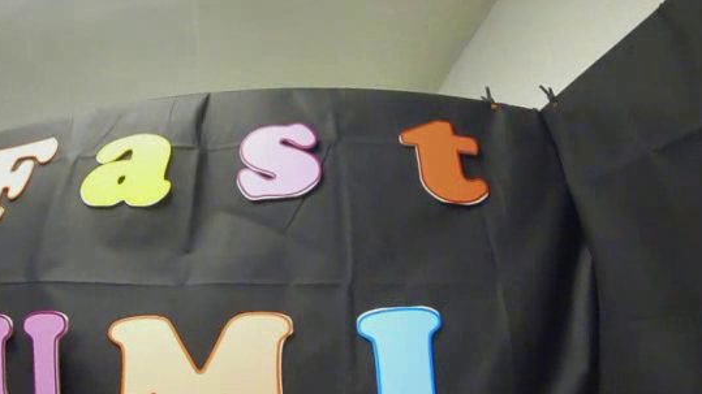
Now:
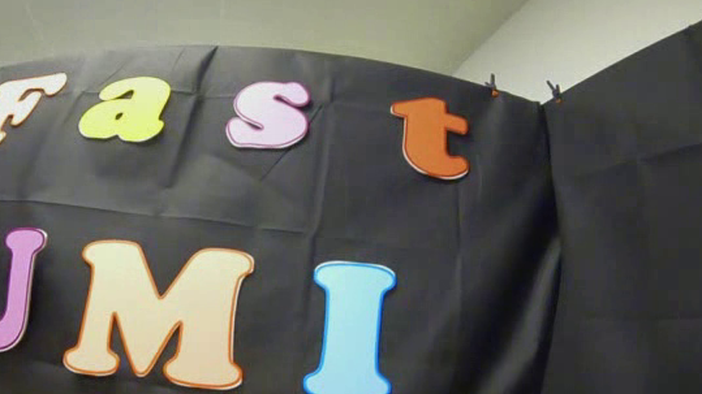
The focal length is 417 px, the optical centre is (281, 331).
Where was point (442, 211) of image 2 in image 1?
[472, 239]
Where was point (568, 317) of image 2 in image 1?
[613, 328]
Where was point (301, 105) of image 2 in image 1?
[309, 147]
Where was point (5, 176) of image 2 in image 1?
[11, 255]
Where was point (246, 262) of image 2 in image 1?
[284, 322]
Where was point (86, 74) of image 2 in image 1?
[78, 137]
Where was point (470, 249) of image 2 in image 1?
[507, 274]
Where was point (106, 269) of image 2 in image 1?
[136, 348]
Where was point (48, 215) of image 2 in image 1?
[65, 294]
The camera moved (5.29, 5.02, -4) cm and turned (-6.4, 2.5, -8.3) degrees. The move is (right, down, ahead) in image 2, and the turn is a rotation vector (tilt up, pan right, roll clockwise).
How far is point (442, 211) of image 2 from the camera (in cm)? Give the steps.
Match in image 1: (472, 239)
Lens distortion: too large to triangulate
Depth ~ 87.8 cm
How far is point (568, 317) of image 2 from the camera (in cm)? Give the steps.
Match in image 1: (613, 328)
Lens distortion: too large to triangulate
Depth ~ 78.7 cm
